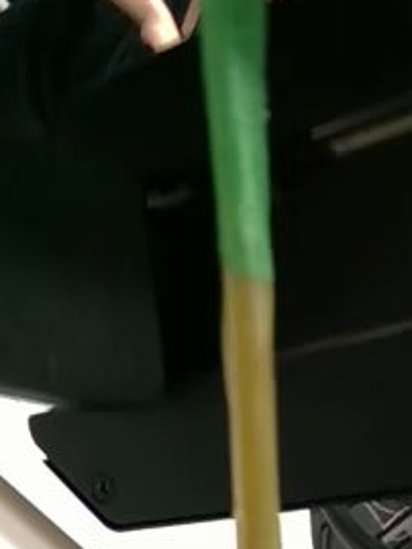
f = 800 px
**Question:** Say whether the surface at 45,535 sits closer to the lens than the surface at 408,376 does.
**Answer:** no

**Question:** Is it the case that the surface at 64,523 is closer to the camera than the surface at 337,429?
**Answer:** no

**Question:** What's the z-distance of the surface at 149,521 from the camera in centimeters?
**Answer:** 11.1 cm

